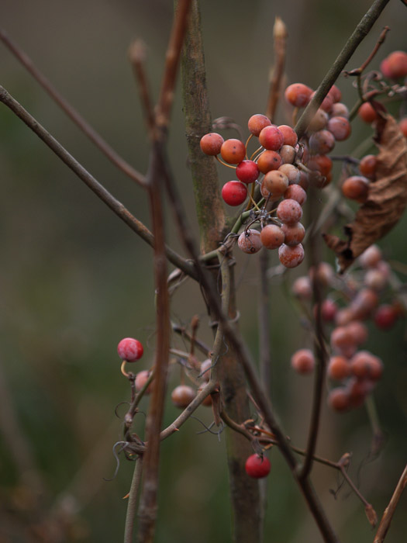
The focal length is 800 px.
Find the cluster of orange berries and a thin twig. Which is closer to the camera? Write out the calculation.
Cluster of orange berries: pixel (350, 327), depth ≈ 34.8 cm
Thin twig: pixel (277, 67), depth ≈ 30.1 cm
Comparison: 30.1 < 34.8
Closer: thin twig
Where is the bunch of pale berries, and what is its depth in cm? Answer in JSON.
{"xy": [282, 170], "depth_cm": 23.5}
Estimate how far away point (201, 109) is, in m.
0.251
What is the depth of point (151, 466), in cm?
19.9
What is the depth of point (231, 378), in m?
0.259
